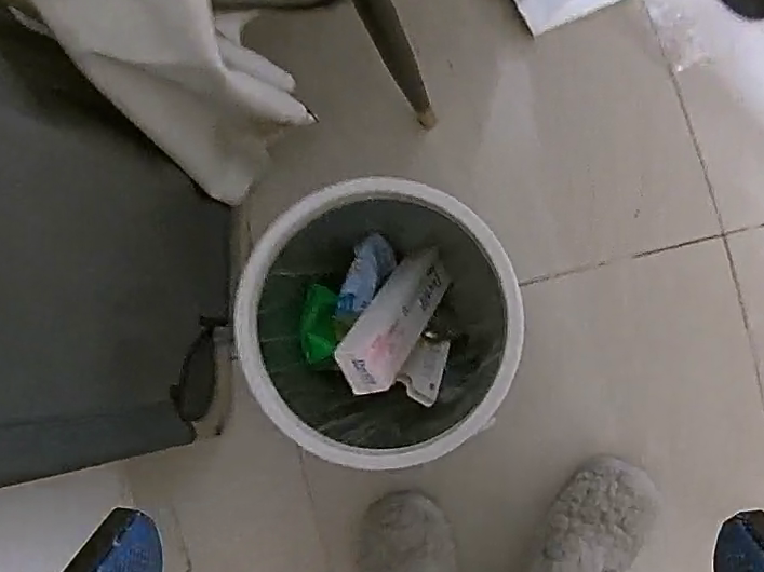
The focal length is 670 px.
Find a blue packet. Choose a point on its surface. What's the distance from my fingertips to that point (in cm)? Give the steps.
Where the fingertips would meet: at (442, 501), depth: about 12.9 cm
Blue packet: at (372, 261), depth: about 63.6 cm
Ahead = object depth - fingertip depth = 63.6 - 12.9 = 50.7 cm
Right of the fingertips: about -6.3 cm
Down from the fingertips: about -9.1 cm
Straight-line distance = sqrt(ahead^2 + right^2 + down^2) = sqrt(50.7^2 + (-6.3)^2 + (-9.1)^2) = 51.9 cm
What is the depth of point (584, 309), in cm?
76.9
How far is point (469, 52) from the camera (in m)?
0.797
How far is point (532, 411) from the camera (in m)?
0.772
